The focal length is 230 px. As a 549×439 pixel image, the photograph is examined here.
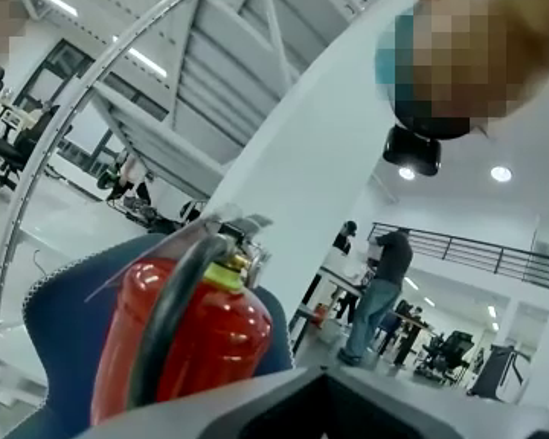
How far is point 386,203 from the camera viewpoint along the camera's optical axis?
6.79 m

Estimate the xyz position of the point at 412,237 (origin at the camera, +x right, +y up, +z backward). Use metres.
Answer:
(3.742, -0.405, -5.555)

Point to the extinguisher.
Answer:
(183, 331)

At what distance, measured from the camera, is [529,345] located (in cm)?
225.0

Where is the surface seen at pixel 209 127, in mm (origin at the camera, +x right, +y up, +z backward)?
(-433, 605, -1518)

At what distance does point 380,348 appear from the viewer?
9.441 feet

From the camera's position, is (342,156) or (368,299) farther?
(368,299)

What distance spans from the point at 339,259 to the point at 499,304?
14.522 feet

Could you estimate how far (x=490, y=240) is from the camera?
378.5 cm

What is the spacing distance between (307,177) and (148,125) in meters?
0.42

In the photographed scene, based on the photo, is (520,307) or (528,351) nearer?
(528,351)

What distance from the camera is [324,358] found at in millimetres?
1701

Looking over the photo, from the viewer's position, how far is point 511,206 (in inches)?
143.89

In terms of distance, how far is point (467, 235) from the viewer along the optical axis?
14.116 feet

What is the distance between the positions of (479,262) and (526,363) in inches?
107.58

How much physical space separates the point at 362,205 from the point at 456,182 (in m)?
2.69

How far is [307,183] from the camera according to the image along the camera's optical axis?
0.47m

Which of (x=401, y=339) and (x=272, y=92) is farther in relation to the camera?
(x=401, y=339)
